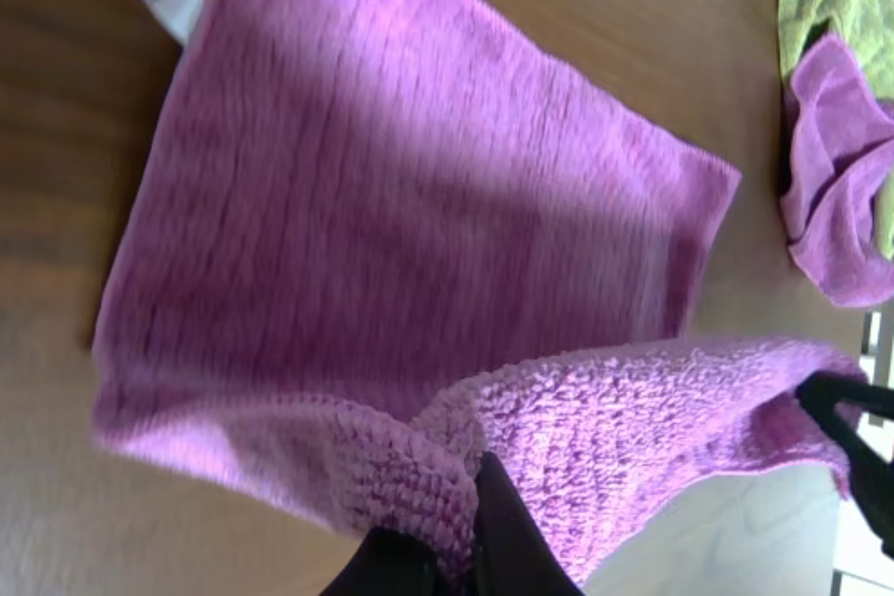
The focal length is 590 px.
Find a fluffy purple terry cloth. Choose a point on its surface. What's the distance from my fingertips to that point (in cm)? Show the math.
Where the fingertips would meet: pixel (446, 479), depth ≈ 9.5 cm
Fluffy purple terry cloth: pixel (851, 127), depth ≈ 48.5 cm
Forward = object depth − fingertip depth = 48.5 − 9.5 = 39.0 cm
Right of the fingertips ≈ 33.3 cm
Down from the fingertips ≈ -15.4 cm
Straight-line distance = √(forward² + right² + down²) = √(39.0² + 33.3² + (-15.4)²) = 53.5 cm
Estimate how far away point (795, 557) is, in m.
0.646
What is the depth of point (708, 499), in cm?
43.3
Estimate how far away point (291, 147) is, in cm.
16.6
